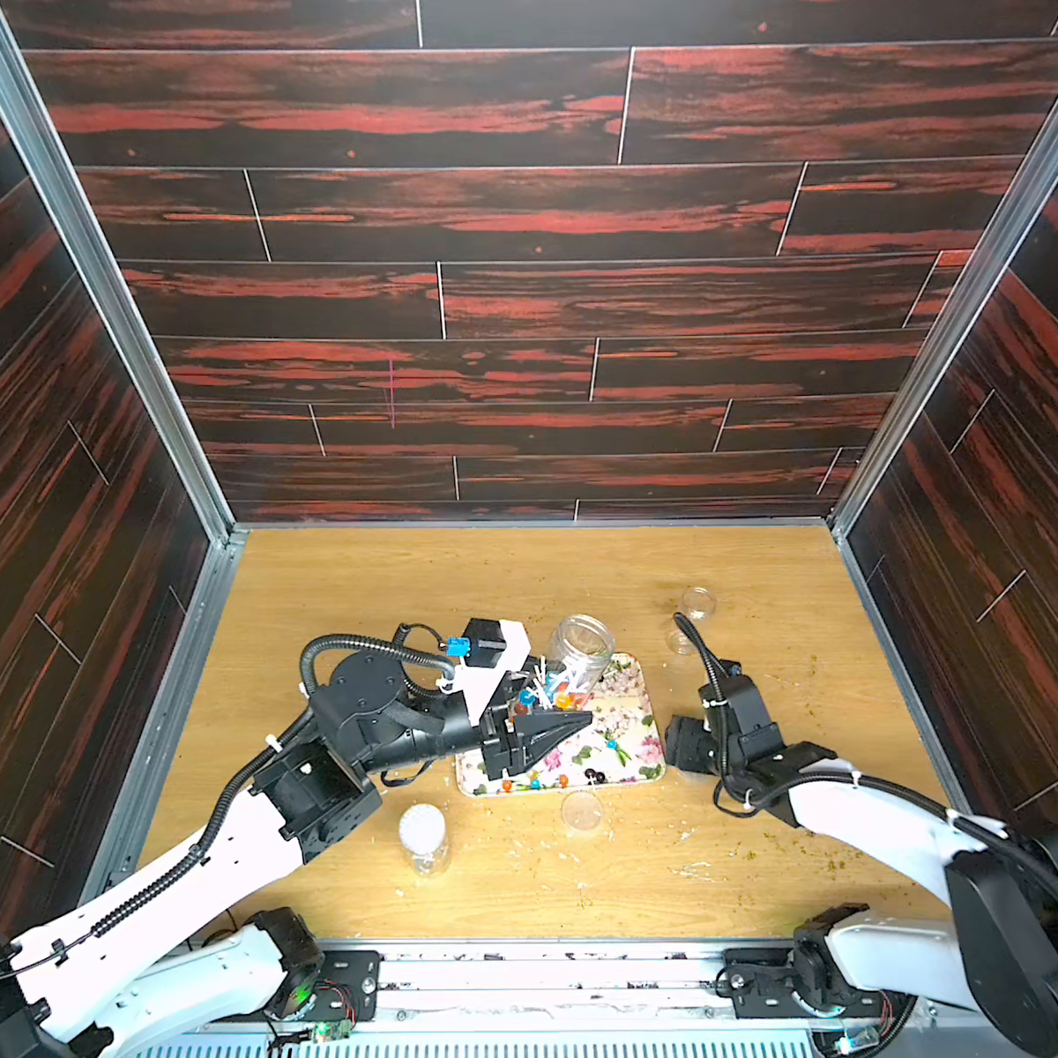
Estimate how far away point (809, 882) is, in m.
0.828
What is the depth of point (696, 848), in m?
0.852
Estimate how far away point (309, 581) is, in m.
1.153
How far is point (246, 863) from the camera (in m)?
0.472
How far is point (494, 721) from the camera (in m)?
0.550
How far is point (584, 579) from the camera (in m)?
1.139
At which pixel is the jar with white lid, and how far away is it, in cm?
(422, 826), 76.2 cm
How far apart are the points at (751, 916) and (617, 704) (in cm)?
32.0
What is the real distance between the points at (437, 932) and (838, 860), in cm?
52.5
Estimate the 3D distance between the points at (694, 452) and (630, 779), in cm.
56.0
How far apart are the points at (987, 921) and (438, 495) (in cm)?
96.3
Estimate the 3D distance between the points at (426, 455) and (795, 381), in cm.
60.7
